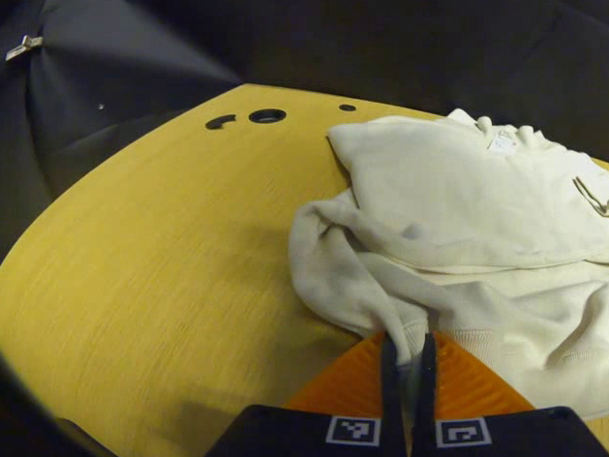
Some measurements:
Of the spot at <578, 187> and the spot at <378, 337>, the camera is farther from the spot at <578, 187>.
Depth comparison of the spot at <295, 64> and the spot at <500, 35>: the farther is the spot at <295, 64>.
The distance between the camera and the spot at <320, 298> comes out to 17.1 cm.
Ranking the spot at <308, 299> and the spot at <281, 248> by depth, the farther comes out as the spot at <281, 248>.
